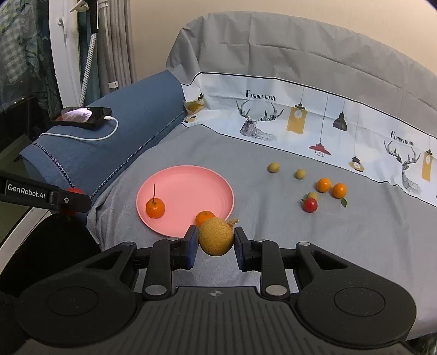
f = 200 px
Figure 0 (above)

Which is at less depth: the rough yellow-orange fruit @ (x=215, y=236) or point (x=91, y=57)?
rough yellow-orange fruit @ (x=215, y=236)
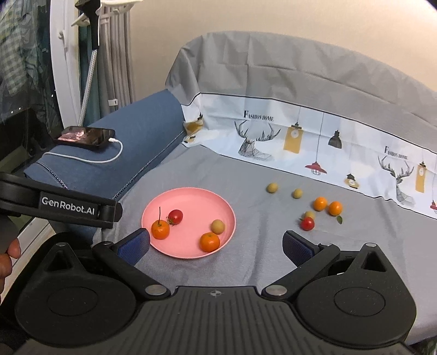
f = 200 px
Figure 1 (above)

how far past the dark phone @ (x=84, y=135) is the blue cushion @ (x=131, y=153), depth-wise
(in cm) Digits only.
8.0
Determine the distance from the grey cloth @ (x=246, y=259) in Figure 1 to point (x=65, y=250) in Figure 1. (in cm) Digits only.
35.5
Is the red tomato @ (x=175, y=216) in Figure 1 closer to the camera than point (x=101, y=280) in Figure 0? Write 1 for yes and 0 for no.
0
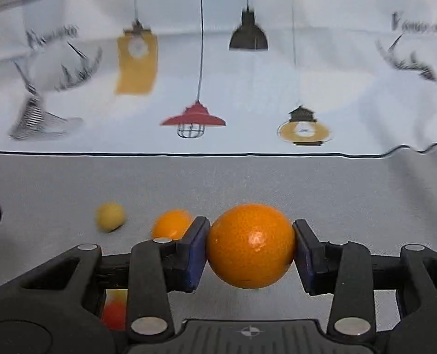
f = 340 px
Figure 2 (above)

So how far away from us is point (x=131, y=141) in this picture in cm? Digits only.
41.3
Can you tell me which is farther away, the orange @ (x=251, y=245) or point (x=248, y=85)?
point (x=248, y=85)
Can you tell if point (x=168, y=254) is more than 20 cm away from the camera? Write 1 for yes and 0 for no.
0
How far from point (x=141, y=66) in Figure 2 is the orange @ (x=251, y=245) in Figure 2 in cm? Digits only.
44.5
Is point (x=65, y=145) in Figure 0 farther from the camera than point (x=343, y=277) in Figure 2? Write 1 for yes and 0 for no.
1
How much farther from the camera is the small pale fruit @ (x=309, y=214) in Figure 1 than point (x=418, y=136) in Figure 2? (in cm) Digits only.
8.9
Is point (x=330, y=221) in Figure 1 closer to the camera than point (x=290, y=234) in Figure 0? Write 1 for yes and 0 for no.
0
